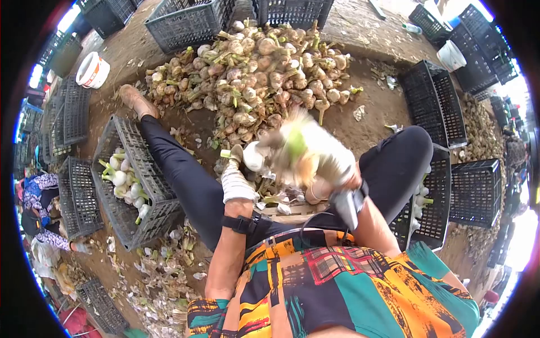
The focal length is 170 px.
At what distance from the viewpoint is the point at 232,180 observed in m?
0.345

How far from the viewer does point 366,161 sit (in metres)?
0.411

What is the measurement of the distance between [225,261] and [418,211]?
0.817m

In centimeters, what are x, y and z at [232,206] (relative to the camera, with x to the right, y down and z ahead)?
(-8.9, 6.8, 33.2)

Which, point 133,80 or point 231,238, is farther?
point 133,80

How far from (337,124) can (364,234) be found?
0.503 metres

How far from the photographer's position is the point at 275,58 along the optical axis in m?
0.495

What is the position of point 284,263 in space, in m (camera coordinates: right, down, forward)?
(0.012, 0.149, 0.258)

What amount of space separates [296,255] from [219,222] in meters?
0.172

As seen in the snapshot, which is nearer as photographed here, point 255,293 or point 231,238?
point 255,293

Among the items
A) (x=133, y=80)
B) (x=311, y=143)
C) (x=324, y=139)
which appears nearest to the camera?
(x=311, y=143)

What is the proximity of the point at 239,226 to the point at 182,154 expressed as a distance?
292 mm

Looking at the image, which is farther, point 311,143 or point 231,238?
point 231,238

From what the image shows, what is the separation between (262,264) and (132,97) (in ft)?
2.497

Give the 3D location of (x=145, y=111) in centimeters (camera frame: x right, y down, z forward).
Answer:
(-52.3, -24.2, 50.9)

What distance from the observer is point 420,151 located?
0.936 ft

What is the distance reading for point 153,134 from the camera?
488 millimetres

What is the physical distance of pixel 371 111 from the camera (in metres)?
0.675

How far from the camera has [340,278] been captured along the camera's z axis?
0.173 m

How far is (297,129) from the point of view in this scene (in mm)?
227

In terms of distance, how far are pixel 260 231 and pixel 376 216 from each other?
239mm

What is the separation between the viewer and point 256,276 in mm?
252

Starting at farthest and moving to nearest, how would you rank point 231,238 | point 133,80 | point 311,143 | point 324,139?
point 133,80, point 231,238, point 324,139, point 311,143
